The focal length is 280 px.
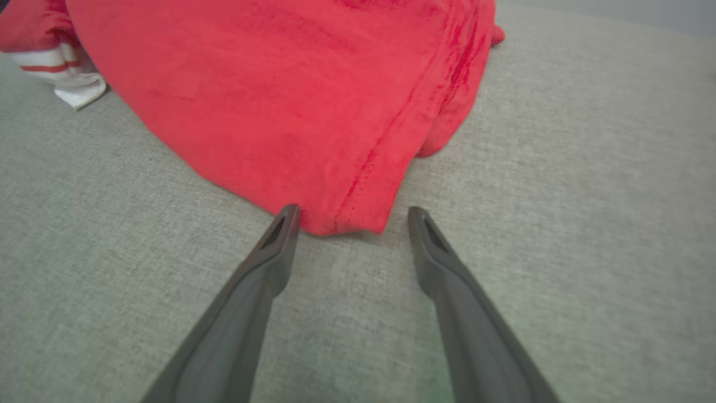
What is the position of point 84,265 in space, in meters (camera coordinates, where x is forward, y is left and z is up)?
(0.108, 0.112, -0.028)

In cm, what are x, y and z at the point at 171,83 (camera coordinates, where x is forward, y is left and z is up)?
(13.5, 9.3, 5.7)

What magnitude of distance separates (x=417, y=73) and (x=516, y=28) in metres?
0.122

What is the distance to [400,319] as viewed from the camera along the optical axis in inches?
3.56

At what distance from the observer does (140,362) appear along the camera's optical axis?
0.090 metres

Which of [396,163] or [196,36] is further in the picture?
[196,36]

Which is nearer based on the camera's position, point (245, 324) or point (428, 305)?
point (245, 324)

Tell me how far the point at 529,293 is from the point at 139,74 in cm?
20.1

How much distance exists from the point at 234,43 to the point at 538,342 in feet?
0.593

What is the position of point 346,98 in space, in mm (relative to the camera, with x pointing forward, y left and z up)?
(128, 5, 46)

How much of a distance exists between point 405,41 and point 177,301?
0.550 ft

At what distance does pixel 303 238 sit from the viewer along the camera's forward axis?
0.107 m

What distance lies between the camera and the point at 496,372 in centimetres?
5.4

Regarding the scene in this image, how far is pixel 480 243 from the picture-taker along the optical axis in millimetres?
102

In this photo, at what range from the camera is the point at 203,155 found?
0.405 feet

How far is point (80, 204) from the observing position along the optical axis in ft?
0.405

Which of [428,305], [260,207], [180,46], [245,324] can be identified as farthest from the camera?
[180,46]

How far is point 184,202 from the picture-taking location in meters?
0.119

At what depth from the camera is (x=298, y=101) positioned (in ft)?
0.420

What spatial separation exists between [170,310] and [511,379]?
10.8 centimetres

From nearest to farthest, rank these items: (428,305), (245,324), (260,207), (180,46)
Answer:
(245,324)
(428,305)
(260,207)
(180,46)

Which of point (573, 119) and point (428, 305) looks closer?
point (428, 305)

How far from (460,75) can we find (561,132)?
59 mm
